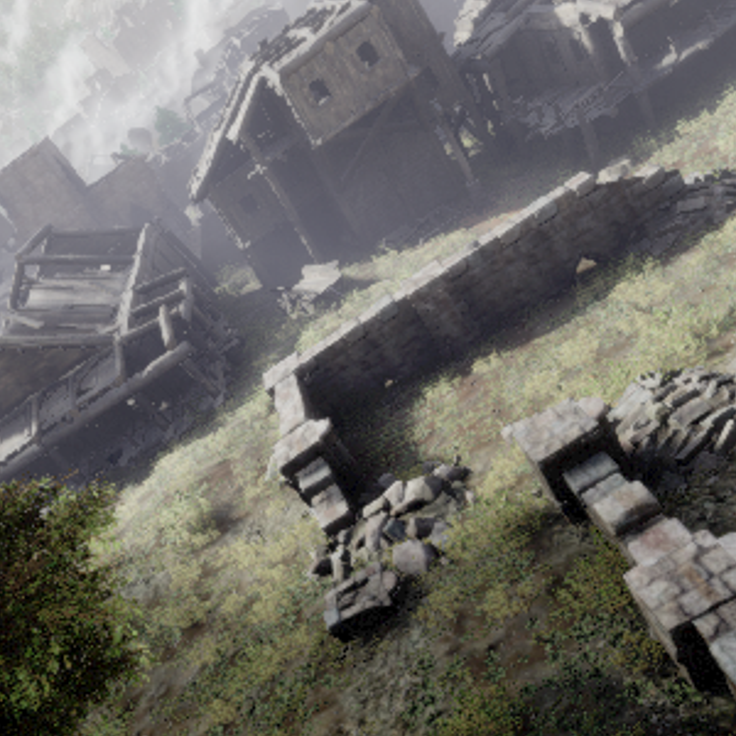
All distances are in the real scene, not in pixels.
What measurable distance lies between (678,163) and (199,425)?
18.9 metres

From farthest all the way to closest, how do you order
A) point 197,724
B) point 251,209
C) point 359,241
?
point 251,209 > point 359,241 > point 197,724

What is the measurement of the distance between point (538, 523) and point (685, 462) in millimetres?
2881

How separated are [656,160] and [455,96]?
38.8ft

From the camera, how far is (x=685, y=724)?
33.0 ft

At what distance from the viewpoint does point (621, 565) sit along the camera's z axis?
12865mm

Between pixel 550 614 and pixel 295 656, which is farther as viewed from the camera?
pixel 295 656

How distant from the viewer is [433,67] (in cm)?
3732

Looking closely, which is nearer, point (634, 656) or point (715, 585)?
point (715, 585)

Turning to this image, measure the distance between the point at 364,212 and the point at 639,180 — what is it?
55.0 ft

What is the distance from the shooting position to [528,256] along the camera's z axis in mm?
23764

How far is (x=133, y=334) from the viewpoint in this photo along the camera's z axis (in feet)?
103

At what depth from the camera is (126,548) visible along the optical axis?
22.5 meters

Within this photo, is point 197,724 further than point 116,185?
No

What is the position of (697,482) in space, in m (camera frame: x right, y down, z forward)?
(5.90, 2.13, 14.11)

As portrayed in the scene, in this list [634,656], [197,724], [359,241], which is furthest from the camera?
[359,241]

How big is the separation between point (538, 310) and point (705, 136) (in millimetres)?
10260

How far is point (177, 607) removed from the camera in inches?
757

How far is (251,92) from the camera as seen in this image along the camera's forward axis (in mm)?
35730

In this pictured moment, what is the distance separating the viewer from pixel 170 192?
256 feet

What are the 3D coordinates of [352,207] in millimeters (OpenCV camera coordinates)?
(-807, -7057, 38079)

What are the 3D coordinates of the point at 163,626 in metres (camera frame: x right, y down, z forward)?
(-5.15, 6.52, 18.71)

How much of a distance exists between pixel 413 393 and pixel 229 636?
9.37 m
